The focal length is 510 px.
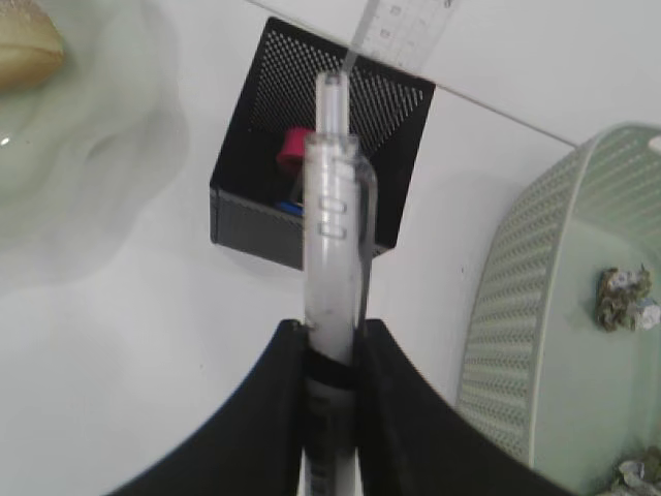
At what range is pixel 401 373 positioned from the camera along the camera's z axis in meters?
0.091

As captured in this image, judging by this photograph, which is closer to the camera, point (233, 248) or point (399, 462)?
point (399, 462)

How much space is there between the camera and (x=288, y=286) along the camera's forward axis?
0.283 m

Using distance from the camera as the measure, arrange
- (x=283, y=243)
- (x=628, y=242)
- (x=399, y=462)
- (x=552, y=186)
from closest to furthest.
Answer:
(x=399, y=462) < (x=283, y=243) < (x=552, y=186) < (x=628, y=242)

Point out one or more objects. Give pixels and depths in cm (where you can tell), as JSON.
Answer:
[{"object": "black mesh pen holder", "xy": [258, 222]}, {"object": "translucent pen", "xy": [332, 238], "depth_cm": 10.0}, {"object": "clear ruler", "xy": [397, 27]}]

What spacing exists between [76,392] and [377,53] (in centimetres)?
21.2

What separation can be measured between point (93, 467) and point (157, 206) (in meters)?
0.132

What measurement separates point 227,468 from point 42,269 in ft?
0.771

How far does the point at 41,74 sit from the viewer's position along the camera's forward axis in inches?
9.85

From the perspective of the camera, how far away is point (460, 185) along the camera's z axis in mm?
325

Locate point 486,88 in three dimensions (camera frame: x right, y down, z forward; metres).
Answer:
(0.105, -0.095, 0.345)

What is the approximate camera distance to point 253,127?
0.924ft

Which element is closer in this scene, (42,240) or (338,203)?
(338,203)

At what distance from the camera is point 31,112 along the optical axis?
0.272 m

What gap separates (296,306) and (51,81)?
179 mm

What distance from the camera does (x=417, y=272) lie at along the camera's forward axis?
303 mm

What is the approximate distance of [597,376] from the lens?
314 millimetres

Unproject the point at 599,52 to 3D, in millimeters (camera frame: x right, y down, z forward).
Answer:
(194, -128, 371)
